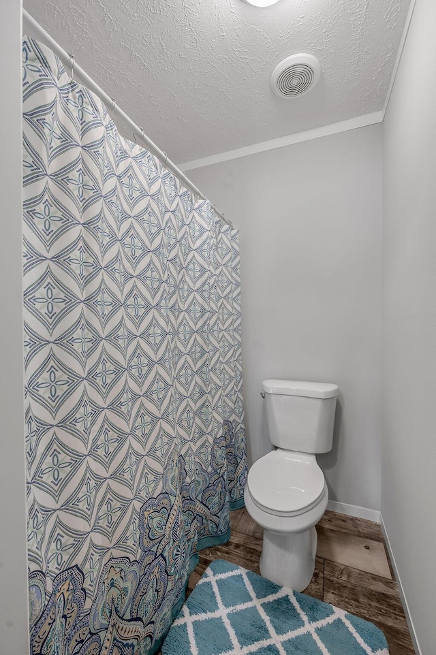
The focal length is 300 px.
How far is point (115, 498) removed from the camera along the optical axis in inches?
37.9

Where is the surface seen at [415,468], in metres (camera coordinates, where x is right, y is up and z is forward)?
(0.70, -0.50, 1.07)

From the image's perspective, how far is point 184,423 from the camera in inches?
56.2

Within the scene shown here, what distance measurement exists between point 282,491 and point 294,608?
0.45 meters

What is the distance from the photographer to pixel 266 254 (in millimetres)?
2068

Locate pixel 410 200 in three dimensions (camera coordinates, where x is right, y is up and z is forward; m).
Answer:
(0.74, 0.49, 1.17)

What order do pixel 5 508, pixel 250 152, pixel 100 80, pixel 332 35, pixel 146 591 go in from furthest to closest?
pixel 250 152, pixel 100 80, pixel 332 35, pixel 146 591, pixel 5 508

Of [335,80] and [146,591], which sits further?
[335,80]

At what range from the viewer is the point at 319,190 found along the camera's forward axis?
6.29 ft

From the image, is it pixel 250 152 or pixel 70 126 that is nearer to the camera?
pixel 70 126

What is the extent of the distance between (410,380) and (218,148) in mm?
1881

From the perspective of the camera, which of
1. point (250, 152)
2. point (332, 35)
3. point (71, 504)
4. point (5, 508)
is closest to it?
point (5, 508)

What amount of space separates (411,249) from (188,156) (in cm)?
172

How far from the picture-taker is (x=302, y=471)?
62.0 inches

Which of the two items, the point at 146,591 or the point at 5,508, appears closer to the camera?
the point at 5,508

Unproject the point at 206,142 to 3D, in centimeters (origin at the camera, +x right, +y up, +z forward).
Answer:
(-8, 125, 204)

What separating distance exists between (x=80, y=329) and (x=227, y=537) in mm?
1491

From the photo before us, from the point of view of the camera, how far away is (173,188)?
52.6 inches

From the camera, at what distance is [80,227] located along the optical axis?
0.85 meters

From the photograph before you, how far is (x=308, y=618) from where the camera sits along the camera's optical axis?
1.24 m

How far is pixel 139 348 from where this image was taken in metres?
1.09

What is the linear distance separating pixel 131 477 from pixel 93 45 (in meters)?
1.79

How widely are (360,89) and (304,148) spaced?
415 millimetres
